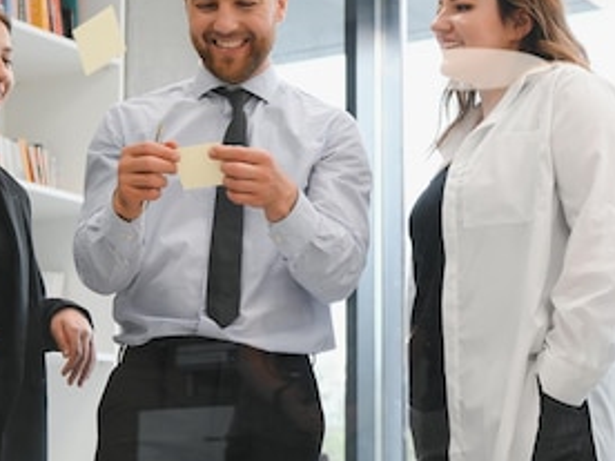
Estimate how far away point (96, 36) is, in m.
2.785
